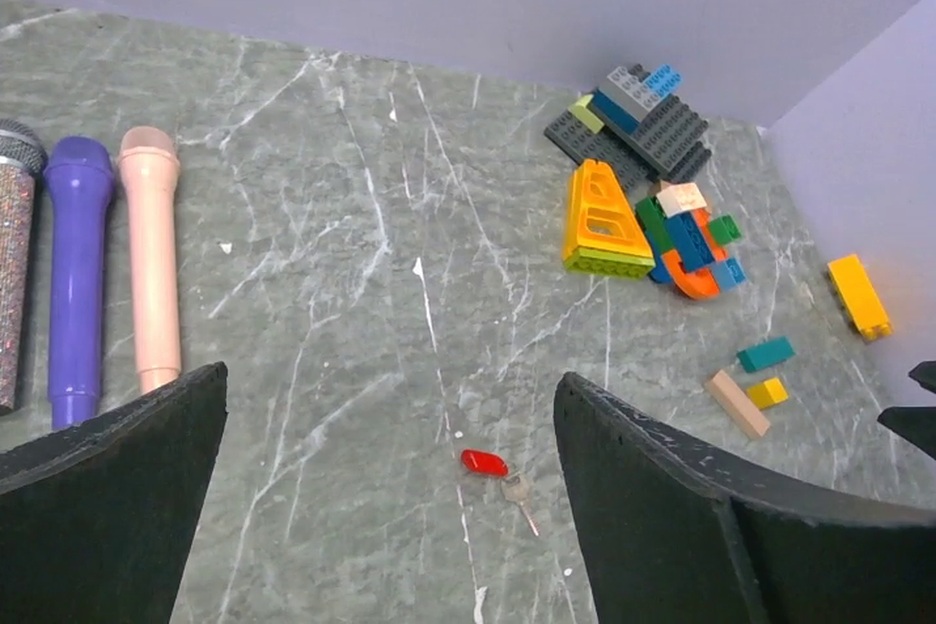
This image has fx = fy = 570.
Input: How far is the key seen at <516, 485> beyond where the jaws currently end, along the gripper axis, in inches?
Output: Approximately 4.4 in.
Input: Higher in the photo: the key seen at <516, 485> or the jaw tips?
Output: In the photo, the jaw tips appear higher than the key seen at <516, 485>.
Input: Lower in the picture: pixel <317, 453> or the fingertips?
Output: In the picture, pixel <317, 453> appears lower than the fingertips.
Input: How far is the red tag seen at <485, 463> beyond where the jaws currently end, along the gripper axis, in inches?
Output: Approximately 4.7 in.
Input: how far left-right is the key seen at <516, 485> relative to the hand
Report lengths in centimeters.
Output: It's 9.4 cm to the right.
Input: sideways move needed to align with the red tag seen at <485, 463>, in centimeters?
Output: My estimate is 6.5 cm to the right.
